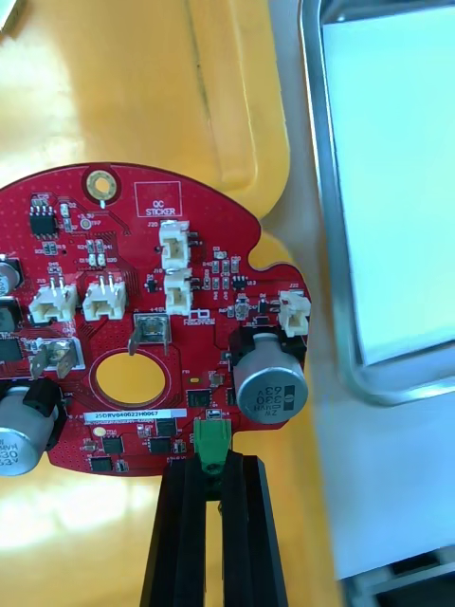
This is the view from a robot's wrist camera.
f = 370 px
The distance from the camera to the spot at [23, 525] is twenty-five centimetres.
Looking through the camera, the spot at [302, 577] is about twenty-eight centimetres away.
The spot at [423, 280] is at a depth of twenty-five centimetres.
The spot at [330, 231] sits twenty-three centimetres from the camera.
